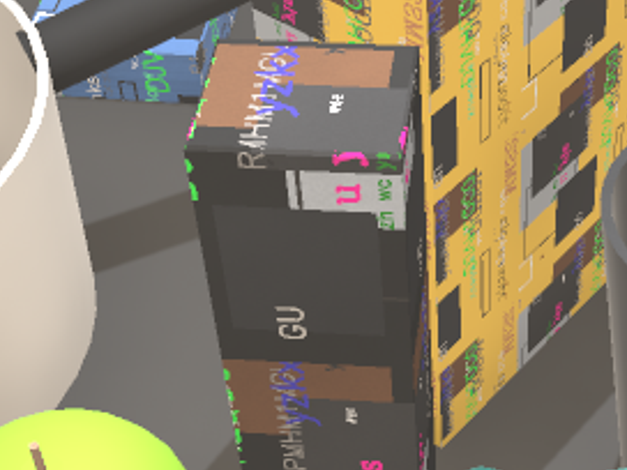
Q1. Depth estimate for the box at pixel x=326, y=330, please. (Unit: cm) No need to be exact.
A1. Around 35 cm

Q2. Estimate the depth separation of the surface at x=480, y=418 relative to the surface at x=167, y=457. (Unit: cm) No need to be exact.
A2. Around 7 cm

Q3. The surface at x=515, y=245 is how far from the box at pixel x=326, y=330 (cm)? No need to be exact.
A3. Around 13 cm

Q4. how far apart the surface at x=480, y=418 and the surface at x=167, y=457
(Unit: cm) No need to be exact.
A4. Around 12 cm

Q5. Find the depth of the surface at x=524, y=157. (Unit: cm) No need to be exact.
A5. Around 45 cm

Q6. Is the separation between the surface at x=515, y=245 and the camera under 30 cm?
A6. Nope

